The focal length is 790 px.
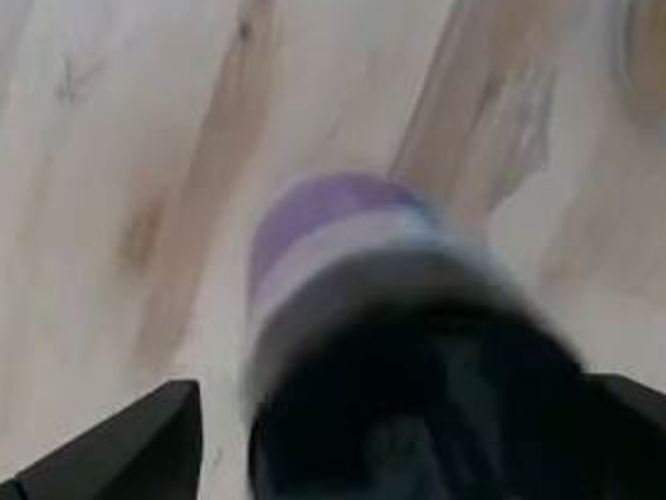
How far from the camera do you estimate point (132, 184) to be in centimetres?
19.4

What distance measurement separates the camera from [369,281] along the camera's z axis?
0.331ft

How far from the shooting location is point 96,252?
19.7 centimetres

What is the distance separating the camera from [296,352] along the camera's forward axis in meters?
0.09

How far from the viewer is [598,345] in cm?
21.6

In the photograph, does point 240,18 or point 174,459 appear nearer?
point 174,459

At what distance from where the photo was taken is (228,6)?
18.6 cm

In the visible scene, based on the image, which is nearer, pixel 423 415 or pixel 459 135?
pixel 423 415

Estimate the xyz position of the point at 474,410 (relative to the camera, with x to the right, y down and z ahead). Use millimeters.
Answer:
(17, 19, 93)

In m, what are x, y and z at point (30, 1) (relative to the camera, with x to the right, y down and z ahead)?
(-0.070, -0.058, 0.181)

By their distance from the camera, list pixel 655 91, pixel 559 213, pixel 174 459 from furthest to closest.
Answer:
pixel 559 213 → pixel 655 91 → pixel 174 459

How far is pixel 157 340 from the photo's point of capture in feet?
0.67

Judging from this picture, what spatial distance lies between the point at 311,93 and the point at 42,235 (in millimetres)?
75

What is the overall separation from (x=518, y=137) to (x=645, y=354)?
7.1 centimetres

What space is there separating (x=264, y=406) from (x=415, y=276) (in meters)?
0.03

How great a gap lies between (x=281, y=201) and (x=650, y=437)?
0.12 meters

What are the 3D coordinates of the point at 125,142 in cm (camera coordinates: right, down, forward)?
(-5.1, -2.6, 19.1)

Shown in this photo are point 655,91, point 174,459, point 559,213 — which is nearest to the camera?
point 174,459

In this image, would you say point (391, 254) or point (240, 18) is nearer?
point (391, 254)

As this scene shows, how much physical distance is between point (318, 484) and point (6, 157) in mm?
134

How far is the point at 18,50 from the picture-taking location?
0.18m

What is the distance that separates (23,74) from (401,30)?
0.09 m

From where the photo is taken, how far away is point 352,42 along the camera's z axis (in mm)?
190
